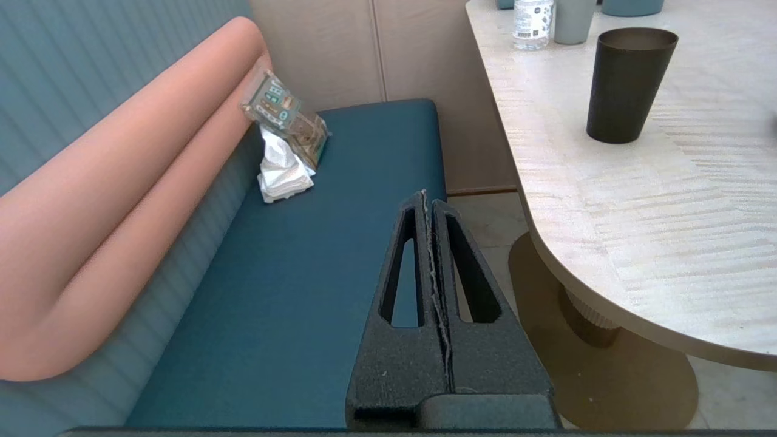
Operator: i need the depth for the cup
Options: 437 mm | 208 mm
Robot: 437 mm
